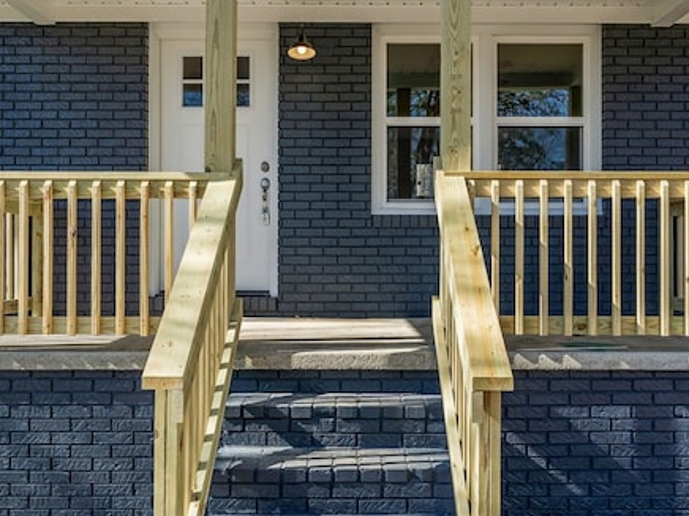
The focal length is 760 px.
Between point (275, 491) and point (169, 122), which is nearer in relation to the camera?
point (275, 491)

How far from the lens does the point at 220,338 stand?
3.76m

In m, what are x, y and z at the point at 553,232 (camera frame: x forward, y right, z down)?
(5.76, 1.58, -0.19)

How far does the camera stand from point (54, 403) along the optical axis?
3922 mm

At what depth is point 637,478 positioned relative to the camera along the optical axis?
12.8 ft

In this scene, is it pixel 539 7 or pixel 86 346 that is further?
pixel 539 7

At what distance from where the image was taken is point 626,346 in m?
4.01

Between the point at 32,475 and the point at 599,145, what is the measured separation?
4.45m

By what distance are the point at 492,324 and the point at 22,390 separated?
8.10 feet

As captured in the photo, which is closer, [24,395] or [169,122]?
[24,395]

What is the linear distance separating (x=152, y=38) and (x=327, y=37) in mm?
1330

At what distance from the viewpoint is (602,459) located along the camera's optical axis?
3905 millimetres

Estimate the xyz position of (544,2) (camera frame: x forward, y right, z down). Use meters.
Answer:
(5.57, 1.47, -1.88)

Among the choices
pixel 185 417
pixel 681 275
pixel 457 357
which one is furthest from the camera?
pixel 681 275

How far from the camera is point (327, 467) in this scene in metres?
3.56

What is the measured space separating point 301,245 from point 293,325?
884 millimetres

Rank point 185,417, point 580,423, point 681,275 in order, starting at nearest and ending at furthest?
point 185,417 < point 580,423 < point 681,275

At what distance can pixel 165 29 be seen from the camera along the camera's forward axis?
5.81 metres

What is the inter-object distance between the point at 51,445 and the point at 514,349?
7.92 ft

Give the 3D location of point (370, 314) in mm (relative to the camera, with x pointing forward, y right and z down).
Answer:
(5762, 197, 428)

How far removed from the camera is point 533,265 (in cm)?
576

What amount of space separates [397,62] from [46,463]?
374 centimetres

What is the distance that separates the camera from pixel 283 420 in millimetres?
3772
